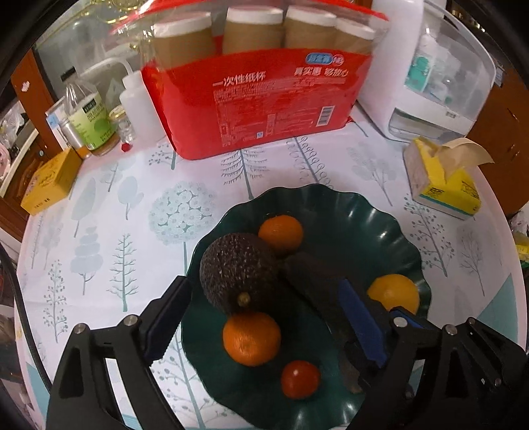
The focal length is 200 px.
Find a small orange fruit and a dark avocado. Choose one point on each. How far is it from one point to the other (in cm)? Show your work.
Small orange fruit: pixel (250, 335), depth ≈ 12.9 cm
Dark avocado: pixel (239, 268), depth ≈ 12.8 cm
Difference in the image plane ≈ 5.1 cm
Depth difference = 12.9 − 12.8 = 0.1 cm
Total distance = √(difference in the image plane² + depth difference²) = √(5.1² + 0.1²) = 5.1 cm
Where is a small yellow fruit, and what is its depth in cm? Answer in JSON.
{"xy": [392, 290], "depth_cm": 13.3}
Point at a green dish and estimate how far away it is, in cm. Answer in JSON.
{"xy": [360, 239], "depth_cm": 19.5}
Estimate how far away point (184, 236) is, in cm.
21.0
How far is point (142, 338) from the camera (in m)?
0.06
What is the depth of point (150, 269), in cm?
19.2
